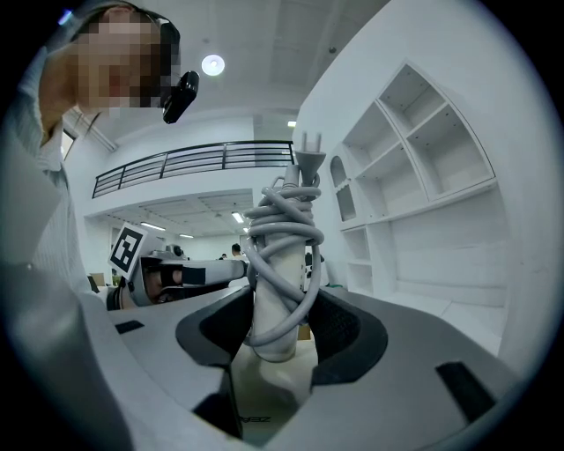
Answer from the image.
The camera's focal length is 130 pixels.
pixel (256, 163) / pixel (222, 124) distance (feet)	5.3
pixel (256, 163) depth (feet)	8.5
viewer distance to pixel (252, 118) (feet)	9.5
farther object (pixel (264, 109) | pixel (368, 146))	pixel (264, 109)
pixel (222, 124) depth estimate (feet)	9.0
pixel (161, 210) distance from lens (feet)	8.8
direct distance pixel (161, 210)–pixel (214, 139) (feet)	7.2
